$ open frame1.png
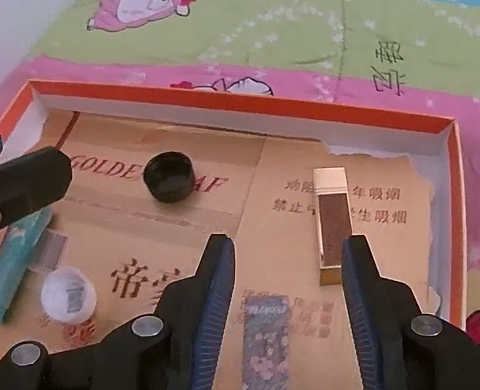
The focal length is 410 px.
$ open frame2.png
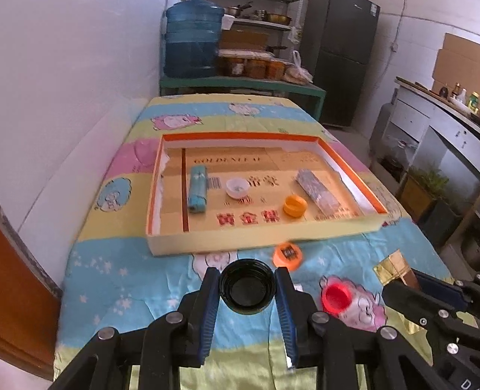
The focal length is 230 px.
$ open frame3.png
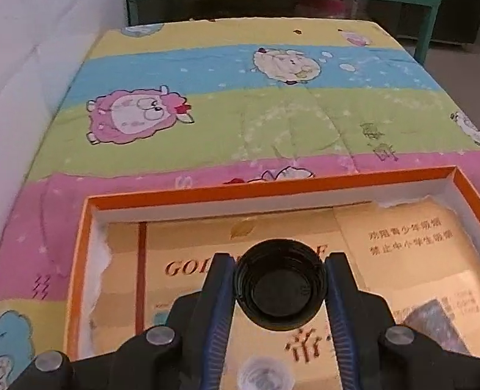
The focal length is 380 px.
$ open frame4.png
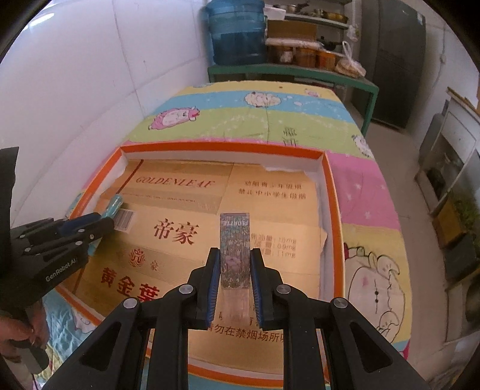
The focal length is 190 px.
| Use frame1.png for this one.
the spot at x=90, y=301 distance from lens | 8.1 inches |
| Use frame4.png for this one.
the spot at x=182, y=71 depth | 20.1 inches |
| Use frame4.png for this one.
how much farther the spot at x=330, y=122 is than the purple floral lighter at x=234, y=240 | 7.2 inches |
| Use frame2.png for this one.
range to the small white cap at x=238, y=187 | 11.9 inches |
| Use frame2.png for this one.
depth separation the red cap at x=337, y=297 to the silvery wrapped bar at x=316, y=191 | 4.2 inches |
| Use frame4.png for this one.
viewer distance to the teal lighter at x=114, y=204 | 7.4 inches |
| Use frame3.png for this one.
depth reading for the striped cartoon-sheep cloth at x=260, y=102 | 15.8 inches |
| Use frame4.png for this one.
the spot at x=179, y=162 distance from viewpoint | 9.7 inches |
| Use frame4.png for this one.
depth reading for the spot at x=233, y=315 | 4.9 inches |
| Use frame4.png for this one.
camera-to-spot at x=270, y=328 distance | 2.4 inches |
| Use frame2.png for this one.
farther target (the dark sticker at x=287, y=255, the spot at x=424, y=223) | The spot at x=424, y=223 |
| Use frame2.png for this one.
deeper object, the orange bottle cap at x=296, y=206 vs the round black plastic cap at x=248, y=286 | The orange bottle cap |
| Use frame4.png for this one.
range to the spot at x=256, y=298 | 3.0 inches |
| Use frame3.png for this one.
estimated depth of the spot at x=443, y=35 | 69.6 inches |
